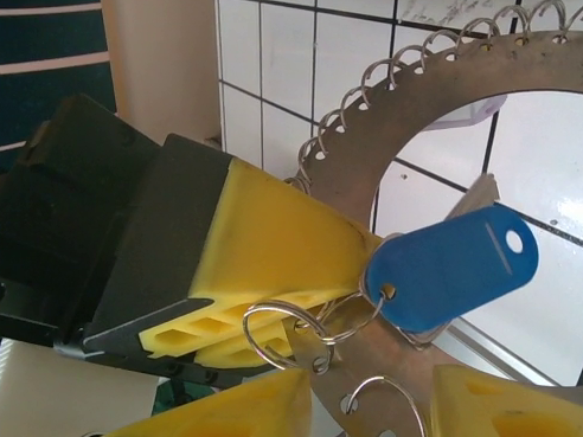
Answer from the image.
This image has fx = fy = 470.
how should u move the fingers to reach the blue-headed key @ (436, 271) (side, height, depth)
Right by 0.6 inches, then up by 0.5 inches, then forward by 0.9 inches.
